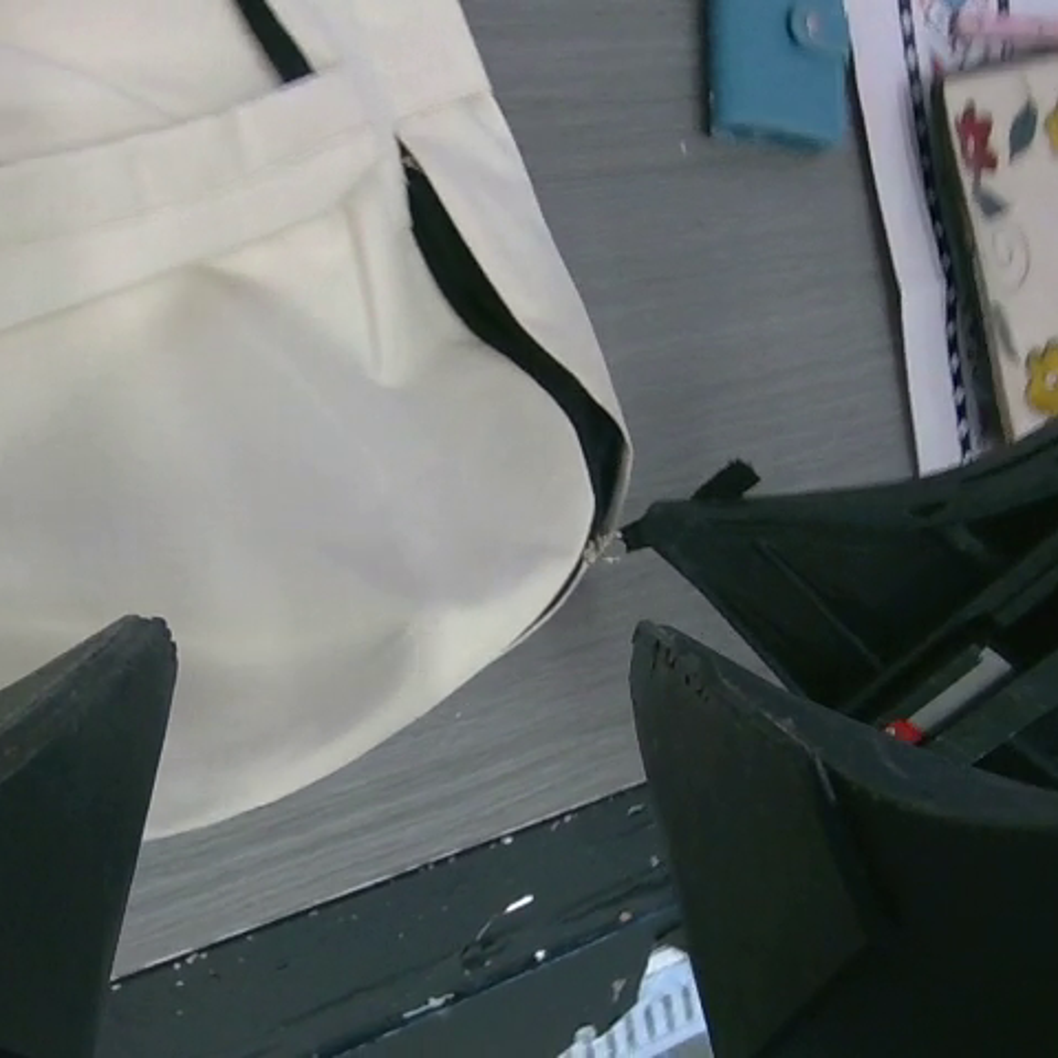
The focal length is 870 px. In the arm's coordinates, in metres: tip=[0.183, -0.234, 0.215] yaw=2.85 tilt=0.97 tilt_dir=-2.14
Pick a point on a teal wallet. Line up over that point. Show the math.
Teal wallet: at (779, 54)
Spot straight below the gripper: (277, 611)
Error right in the picture: about 0.254 m
Error up in the picture: about 0.254 m
Picture right, in the arm's axes = (cos(yaw), sin(yaw)) = (cos(2.85), sin(2.85)) = (-0.958, 0.287)
Picture up, in the arm's axes = (-sin(yaw), cos(yaw)) = (-0.287, -0.958)
Move = error right * picture right + error up * picture up = 0.254 * (-0.958, 0.287) + 0.254 * (-0.287, -0.958) = (-0.316, -0.170) m
Target = tip + move = (0.183, -0.234) + (-0.316, -0.170) = (-0.133, -0.404) m
Length of the move = sqrt((-0.316)^2 + (-0.170)^2) = 0.359 m
Already lined up (within 0.02 m)? 0.359 >= 0.02, so no
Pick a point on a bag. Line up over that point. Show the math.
Bag: at (106, 325)
Spot straight below the gripper: (277, 611)
Error right in the picture: about -0.045 m
Error up in the picture: about 0.078 m
Picture right, in the arm's axes = (cos(yaw), sin(yaw)) = (cos(2.85), sin(2.85)) = (-0.958, 0.287)
Picture up, in the arm's axes = (-sin(yaw), cos(yaw)) = (-0.287, -0.958)
Move = error right * picture right + error up * picture up = -0.045 * (-0.958, 0.287) + 0.078 * (-0.287, -0.958) = (0.021, -0.088) m
Target = tip + move = (0.183, -0.234) + (0.021, -0.088) = (0.204, -0.322) m
Length of the move = sqrt(0.021^2 + (-0.088)^2) = 0.090 m
Already lined up (within 0.02 m)? 0.090 >= 0.02, so no
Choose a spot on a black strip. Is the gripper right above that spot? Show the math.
Black strip: at (455, 270)
Spot straight below the gripper: (277, 611)
Error right in the picture: about 0.065 m
Error up in the picture: about 0.111 m
Picture right, in the arm's axes = (cos(yaw), sin(yaw)) = (cos(2.85), sin(2.85)) = (-0.958, 0.287)
Picture up, in the arm's axes = (-sin(yaw), cos(yaw)) = (-0.287, -0.958)
Move = error right * picture right + error up * picture up = 0.065 * (-0.958, 0.287) + 0.111 * (-0.287, -0.958) = (-0.094, -0.088) m
Target = tip + move = (0.183, -0.234) + (-0.094, -0.088) = (0.089, -0.322) m
Length of the move = sqrt((-0.094)^2 + (-0.088)^2) = 0.129 m
Lined up (within 0.02 m)? 0.129 >= 0.02, so no
